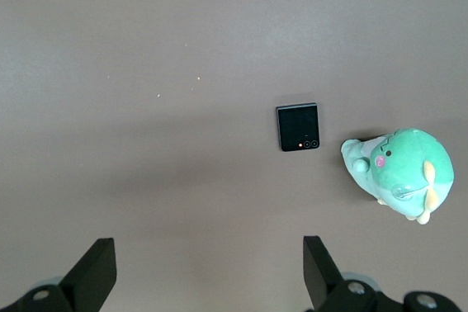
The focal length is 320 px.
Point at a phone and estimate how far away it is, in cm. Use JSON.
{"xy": [297, 119], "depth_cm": 58.3}
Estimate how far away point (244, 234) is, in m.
0.638
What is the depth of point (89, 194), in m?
0.636
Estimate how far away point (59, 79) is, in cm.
59.7
